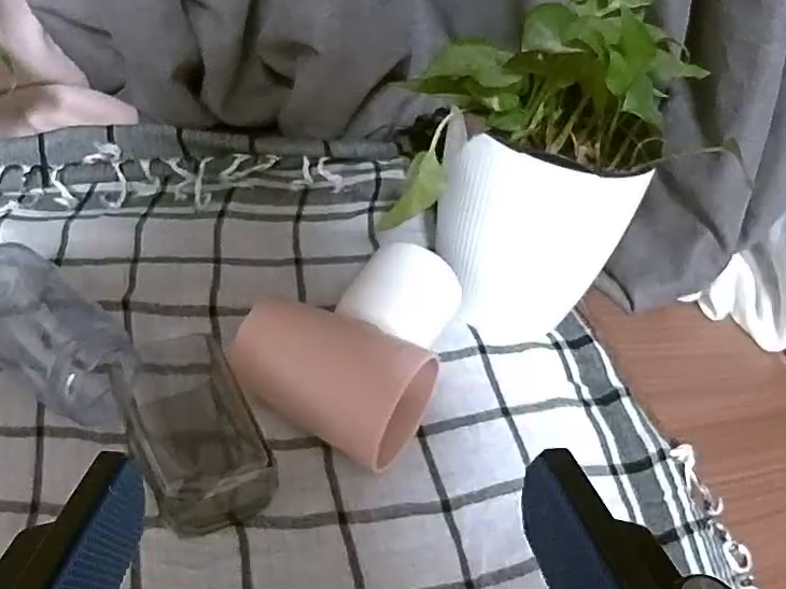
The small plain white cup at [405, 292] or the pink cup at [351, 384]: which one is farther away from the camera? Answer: The small plain white cup
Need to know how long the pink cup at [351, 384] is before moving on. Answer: 4.7 inches
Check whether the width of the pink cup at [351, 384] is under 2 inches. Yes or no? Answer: No
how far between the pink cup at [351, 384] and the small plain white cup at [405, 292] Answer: 3.3 inches
